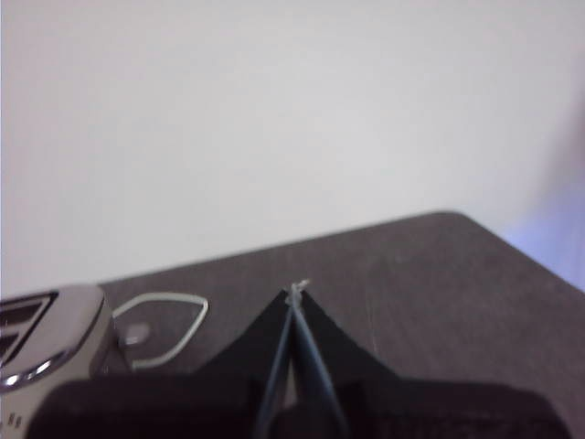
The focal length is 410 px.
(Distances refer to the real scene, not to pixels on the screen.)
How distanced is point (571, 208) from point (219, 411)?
1.080 metres

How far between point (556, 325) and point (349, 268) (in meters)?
0.313

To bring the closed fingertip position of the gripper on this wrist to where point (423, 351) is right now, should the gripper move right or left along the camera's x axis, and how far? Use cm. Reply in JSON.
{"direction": "right", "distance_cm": 15.1}

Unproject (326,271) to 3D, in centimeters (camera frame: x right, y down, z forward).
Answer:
(4.8, 9.3, 72.4)

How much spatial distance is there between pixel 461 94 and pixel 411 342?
503mm

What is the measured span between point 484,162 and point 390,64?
0.292 metres

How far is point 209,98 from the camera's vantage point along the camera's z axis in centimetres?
72.0

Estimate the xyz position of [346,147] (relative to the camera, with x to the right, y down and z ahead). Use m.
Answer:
(0.091, -0.136, 0.795)

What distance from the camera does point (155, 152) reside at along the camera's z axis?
743 mm

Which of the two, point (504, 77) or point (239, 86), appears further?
point (504, 77)

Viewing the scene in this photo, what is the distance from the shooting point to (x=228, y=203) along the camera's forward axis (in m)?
0.803

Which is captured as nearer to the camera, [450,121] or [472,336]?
[472,336]

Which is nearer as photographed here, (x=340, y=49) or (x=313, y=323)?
(x=313, y=323)

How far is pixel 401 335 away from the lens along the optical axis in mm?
538

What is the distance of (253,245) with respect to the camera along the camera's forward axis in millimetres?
848

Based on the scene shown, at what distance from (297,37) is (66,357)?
23.29 inches

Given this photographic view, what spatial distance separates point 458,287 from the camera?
0.614 m

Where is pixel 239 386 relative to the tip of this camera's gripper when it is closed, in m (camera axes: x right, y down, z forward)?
(-0.008, -0.003, -0.077)

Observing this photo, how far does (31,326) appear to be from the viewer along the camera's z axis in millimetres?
360

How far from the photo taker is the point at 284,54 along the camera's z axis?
711 millimetres

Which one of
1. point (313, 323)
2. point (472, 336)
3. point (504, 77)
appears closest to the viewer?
point (313, 323)

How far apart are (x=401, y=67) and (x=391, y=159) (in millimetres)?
172

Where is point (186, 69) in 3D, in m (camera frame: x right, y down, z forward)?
(-0.190, -0.251, 0.696)

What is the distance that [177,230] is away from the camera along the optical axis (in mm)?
810

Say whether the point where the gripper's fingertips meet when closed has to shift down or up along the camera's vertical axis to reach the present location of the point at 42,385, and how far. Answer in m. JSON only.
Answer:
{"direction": "down", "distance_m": 0.100}

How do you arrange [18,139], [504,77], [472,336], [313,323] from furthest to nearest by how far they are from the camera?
[504,77]
[18,139]
[472,336]
[313,323]

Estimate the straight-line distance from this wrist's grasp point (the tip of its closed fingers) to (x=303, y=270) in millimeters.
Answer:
612
